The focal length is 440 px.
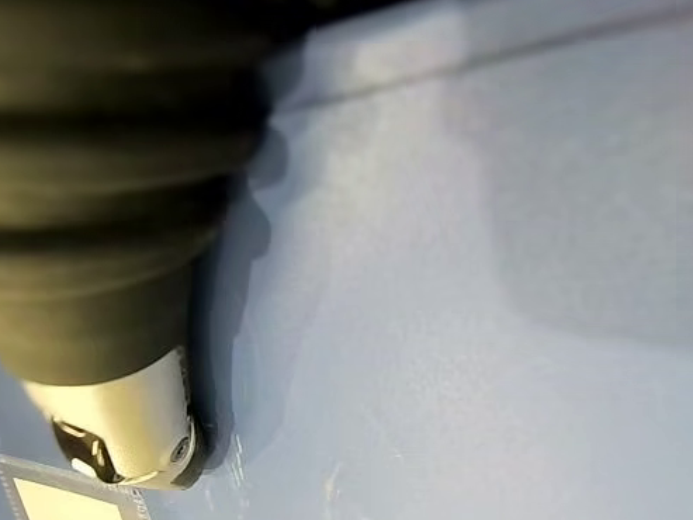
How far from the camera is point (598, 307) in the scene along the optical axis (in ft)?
0.252

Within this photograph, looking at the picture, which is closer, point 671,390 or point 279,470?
point 671,390

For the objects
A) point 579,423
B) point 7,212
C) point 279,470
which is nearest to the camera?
point 7,212

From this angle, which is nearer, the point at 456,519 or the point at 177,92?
the point at 177,92

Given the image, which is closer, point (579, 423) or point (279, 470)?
point (579, 423)

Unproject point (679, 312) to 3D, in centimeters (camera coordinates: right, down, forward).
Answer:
(5.2, 0.9, 7.5)

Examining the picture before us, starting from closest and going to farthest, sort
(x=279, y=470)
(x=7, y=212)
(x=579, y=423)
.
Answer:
(x=7, y=212)
(x=579, y=423)
(x=279, y=470)

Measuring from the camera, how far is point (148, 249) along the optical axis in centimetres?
7.2

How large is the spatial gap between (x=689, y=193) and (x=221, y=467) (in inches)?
4.66

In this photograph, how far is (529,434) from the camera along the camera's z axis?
0.080 m

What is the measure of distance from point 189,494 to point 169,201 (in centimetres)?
10.2

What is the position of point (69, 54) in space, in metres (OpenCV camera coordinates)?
(-0.032, -0.024, 0.051)

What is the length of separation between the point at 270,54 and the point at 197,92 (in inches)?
0.51

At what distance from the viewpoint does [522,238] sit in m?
0.079

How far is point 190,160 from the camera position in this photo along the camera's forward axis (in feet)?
0.207

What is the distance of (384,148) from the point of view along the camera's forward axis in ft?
0.248

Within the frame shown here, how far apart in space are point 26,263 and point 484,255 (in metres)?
0.079

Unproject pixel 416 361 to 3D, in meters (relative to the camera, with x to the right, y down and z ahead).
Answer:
(0.014, 0.020, 0.087)

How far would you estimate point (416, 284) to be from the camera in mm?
87

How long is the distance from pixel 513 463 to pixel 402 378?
25 mm

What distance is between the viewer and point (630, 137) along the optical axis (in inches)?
2.86

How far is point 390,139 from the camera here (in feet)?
0.244
